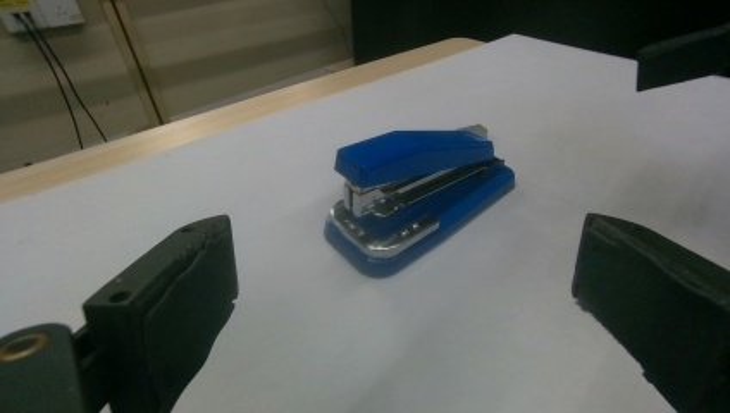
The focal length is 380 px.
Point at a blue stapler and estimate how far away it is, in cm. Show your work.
Location: (427, 178)
Opposite edges: (375, 138), (442, 238)
Size in pixels = sqrt((442 - 375)^2 + (238 - 138)^2) = 120 px
Real size ≈ 6.9 cm
Distance = focal length * real size / size in pixels = 380 * 6.9 / 120 = 21.9 cm
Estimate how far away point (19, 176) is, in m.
0.325
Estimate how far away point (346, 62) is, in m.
1.712
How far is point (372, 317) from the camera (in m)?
0.183
